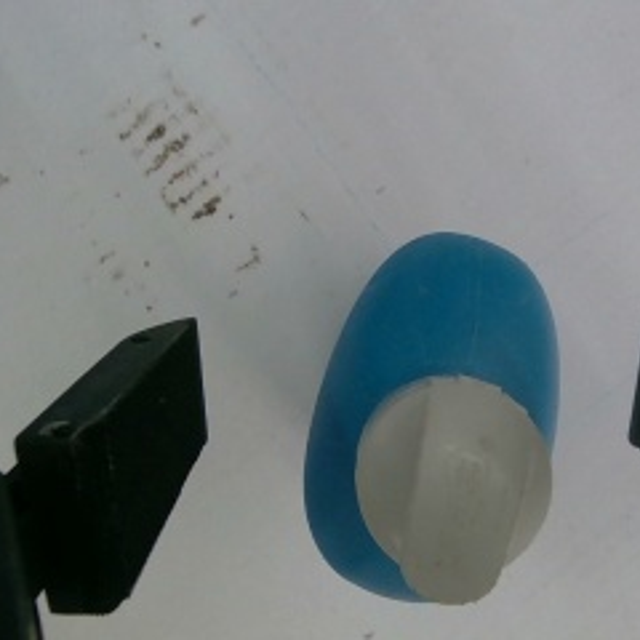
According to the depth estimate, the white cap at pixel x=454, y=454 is 9.1 cm from the camera.
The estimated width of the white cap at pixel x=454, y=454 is 3.3 cm.
